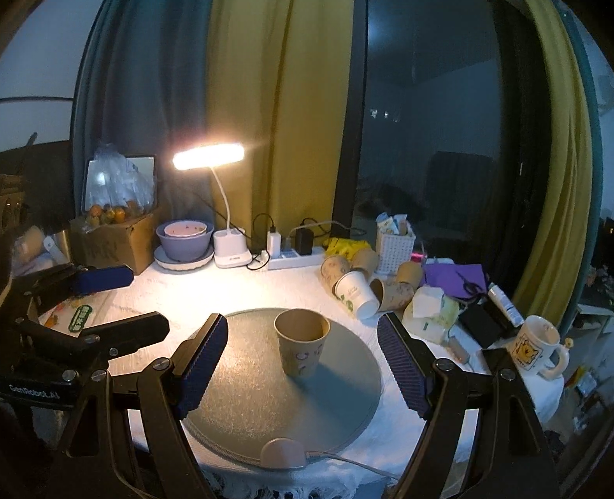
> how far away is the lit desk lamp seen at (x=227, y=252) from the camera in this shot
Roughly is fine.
65 centimetres
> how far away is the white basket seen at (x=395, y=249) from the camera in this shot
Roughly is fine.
62 centimetres
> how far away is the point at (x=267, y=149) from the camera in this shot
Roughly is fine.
60 centimetres
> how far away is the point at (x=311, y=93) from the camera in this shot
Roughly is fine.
51 centimetres
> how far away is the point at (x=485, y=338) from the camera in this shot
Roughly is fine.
37 centimetres
